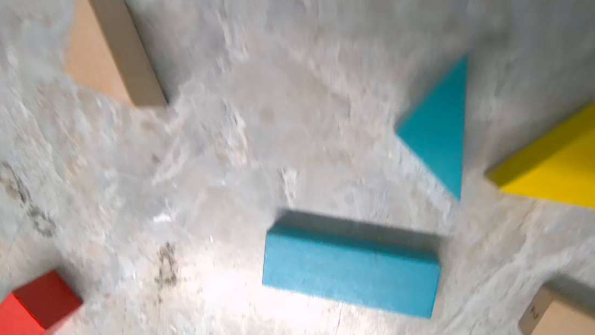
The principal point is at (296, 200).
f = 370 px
> What are the camera-frame x, y, z coordinates of the teal painted wooden bar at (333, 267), in centimetres? The axes are x right, y up, z forward.
(1.1, -3.4, 18.9)
